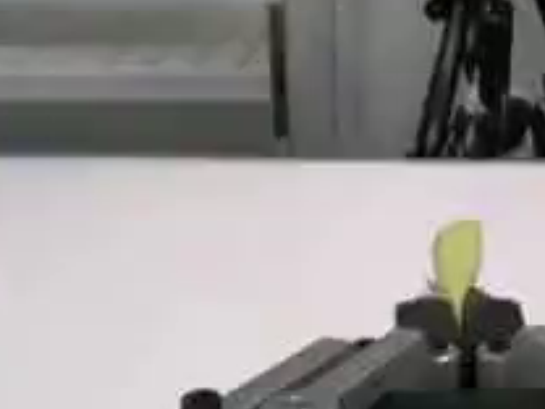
| the spot at (85, 273) range from camera | 47.6cm. |
| camera proximity the spot at (307, 294) vs the spot at (224, 35) | The spot at (307, 294). |
| 3D dist the spot at (19, 129) to the spot at (520, 281) | 125.8cm. |
| more distant of the spot at (19, 129) / the spot at (119, 263) | The spot at (19, 129). |
| distance from camera to the spot at (520, 281) | 42.9cm. |
